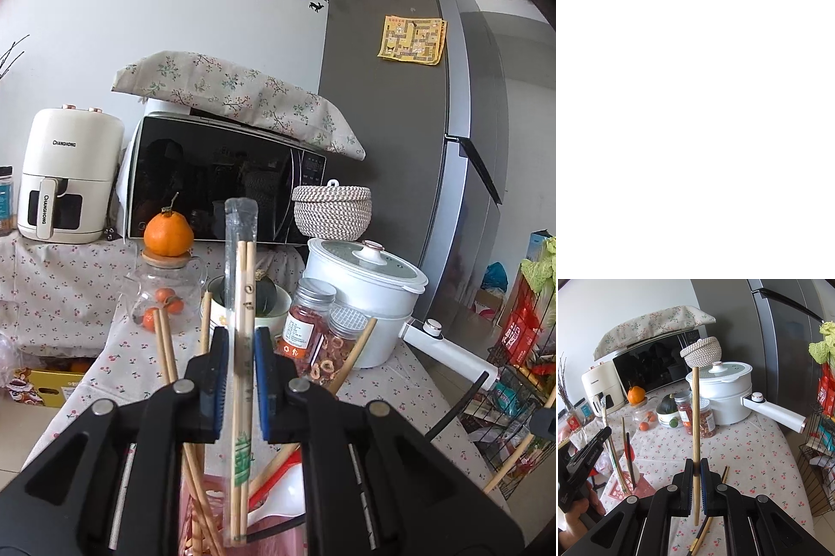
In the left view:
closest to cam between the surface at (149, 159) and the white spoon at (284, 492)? The white spoon at (284, 492)
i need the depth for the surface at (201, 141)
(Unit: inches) 17.3 inches
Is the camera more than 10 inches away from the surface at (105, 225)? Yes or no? Yes
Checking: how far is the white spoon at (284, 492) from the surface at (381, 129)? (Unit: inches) 32.6 inches
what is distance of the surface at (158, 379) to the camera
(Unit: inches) 12.0 inches
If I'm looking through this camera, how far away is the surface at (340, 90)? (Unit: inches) 29.2 inches
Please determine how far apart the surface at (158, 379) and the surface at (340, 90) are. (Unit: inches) 38.7 inches
